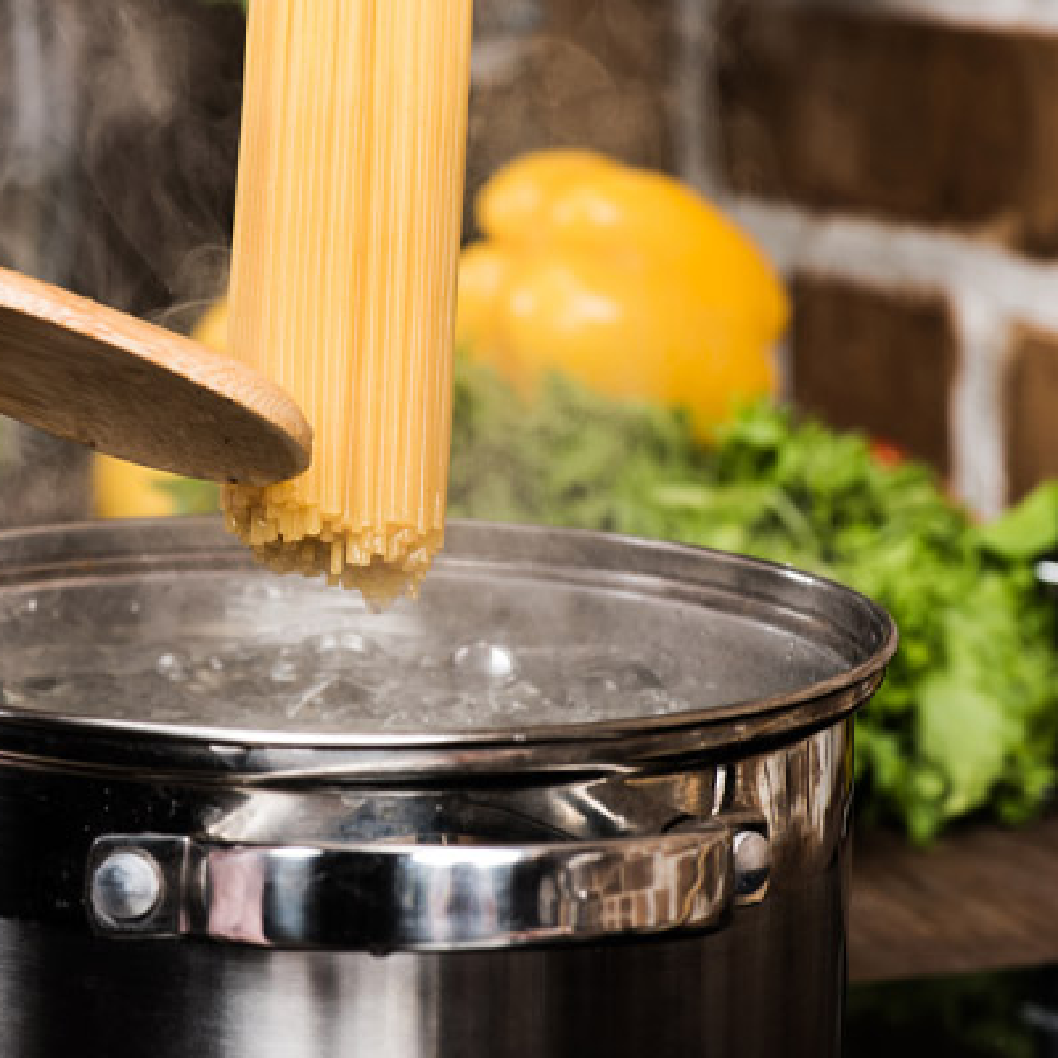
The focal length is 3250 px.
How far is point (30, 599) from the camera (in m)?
0.717
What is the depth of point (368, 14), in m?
0.644
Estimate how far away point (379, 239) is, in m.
0.651
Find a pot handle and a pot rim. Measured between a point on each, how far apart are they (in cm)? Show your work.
Pot handle: at (421, 887), depth: about 57.7 cm
Pot rim: at (308, 741), depth: about 56.1 cm
Offset in the image plane: about 3.4 cm
Depth offset = 57.7 - 56.1 = 1.6 cm
Total distance = sqrt(offset in the image plane^2 + depth offset^2) = sqrt(3.4^2 + 1.6^2) = 3.8 cm
